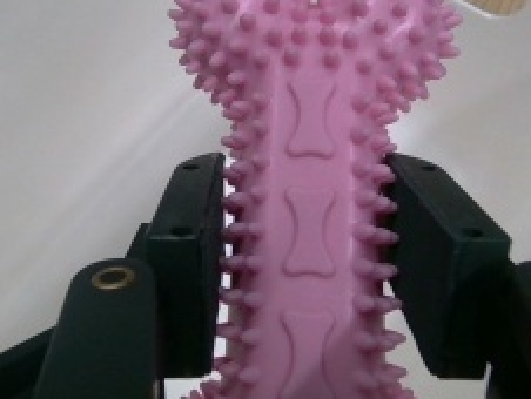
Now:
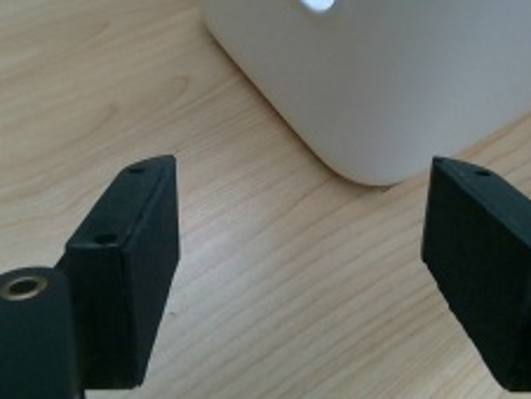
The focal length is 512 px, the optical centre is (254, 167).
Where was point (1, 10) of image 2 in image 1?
out of view
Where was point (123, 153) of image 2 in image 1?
out of view
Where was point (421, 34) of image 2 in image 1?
out of view
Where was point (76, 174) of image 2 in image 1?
out of view
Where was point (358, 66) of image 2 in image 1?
out of view
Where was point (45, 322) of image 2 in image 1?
on the gripper
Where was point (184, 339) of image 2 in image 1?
out of view
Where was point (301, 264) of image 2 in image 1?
out of view
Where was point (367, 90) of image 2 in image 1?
out of view
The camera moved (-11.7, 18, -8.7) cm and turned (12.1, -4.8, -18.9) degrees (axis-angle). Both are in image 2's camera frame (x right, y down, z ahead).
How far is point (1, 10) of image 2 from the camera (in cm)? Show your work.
Match in image 1: out of view, so can't triangulate
Estimated depth ≈ 30.2 cm
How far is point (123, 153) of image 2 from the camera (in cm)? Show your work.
Match in image 1: out of view, so can't triangulate
Estimated depth ≈ 24.9 cm
